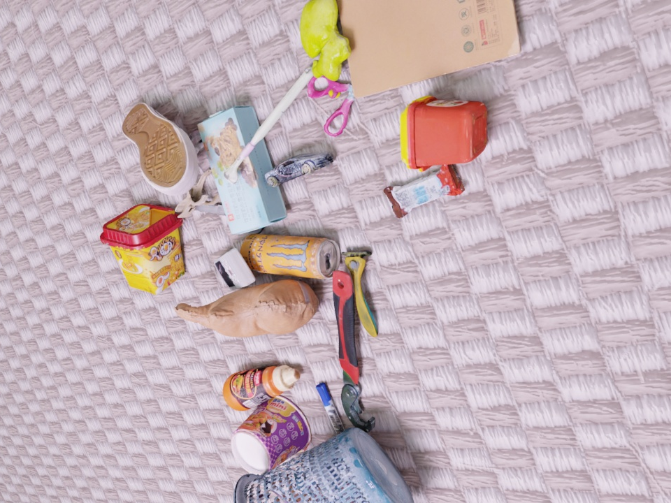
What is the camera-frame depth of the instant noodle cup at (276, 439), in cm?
106.5
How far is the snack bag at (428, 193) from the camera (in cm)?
79.2
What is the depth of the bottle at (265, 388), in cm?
106.1
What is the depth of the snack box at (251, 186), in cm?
92.9
